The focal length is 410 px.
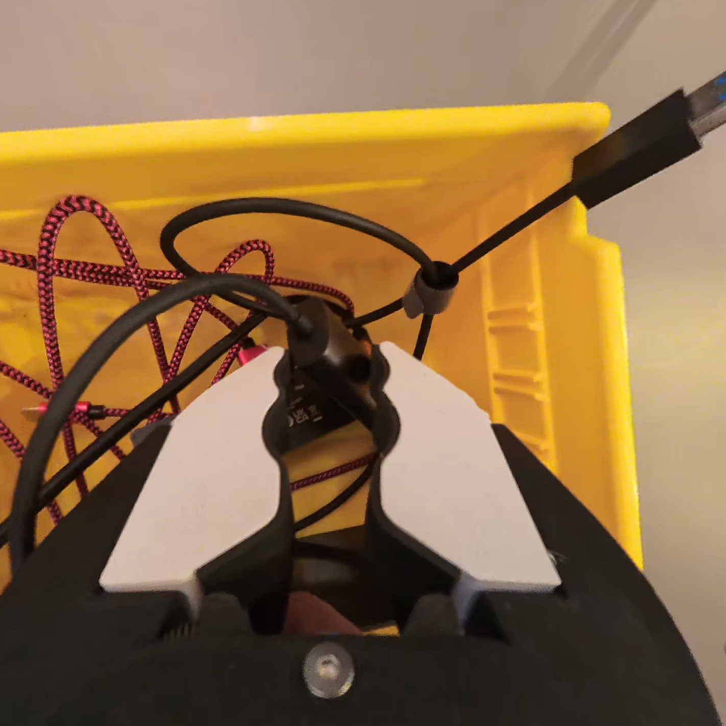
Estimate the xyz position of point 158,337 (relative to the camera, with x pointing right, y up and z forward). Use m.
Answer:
(-0.076, 0.009, 0.145)

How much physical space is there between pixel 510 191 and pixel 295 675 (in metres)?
0.142

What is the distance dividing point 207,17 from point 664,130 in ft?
0.630

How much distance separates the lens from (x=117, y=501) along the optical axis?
0.229 feet

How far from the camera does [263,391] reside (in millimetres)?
102

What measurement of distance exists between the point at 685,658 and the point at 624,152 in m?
0.102

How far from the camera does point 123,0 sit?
0.180 m

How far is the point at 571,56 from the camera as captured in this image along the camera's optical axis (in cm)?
22.6

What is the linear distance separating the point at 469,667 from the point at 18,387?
18.5 centimetres

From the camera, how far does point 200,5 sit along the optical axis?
0.613 ft

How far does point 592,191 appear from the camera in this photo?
113 millimetres

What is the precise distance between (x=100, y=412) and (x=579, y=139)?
0.187 metres

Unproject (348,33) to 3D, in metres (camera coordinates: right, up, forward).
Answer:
(-0.009, 0.153, 0.202)

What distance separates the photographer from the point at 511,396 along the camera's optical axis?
0.155 meters

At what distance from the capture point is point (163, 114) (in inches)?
7.25

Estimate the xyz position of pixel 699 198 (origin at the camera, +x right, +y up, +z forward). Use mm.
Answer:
(180, 87, 245)

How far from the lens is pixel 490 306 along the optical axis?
159 millimetres
